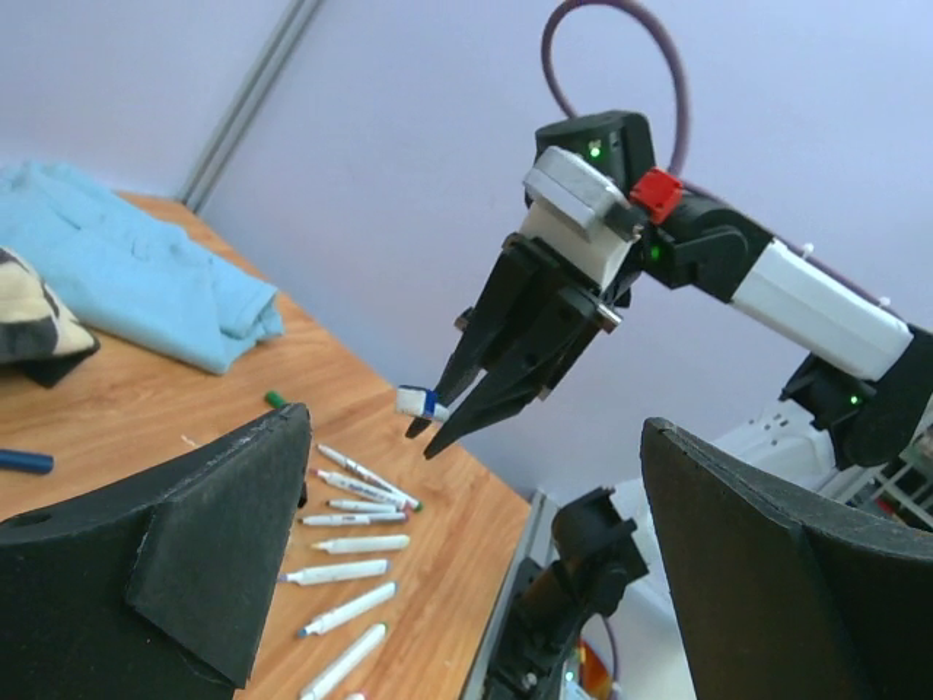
I want to know how far the white-barrelled pen at x=368, y=601 is from the camera.
A: 1097 mm B: 444 mm C: 698 mm D: 282 mm
B

How far laterally do the gripper fingers have to travel to be aligned with the white-barrelled pen at x=368, y=601?
A: left 85 mm B: right 85 mm
A

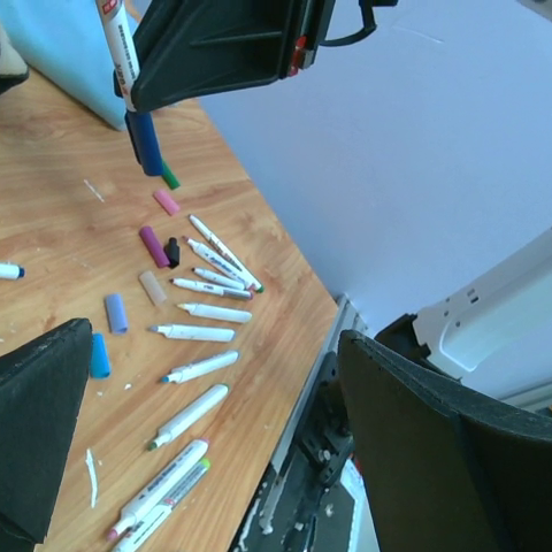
I want to know how far the dark blue pen cap at x=114, y=305 is from the camera.
A: 347 mm B: 724 mm
A

How far laterally do the gripper fingers have to travel to be aligned with the dark blue pen cap at x=114, y=305?
A: left 80 mm B: right 80 mm
A

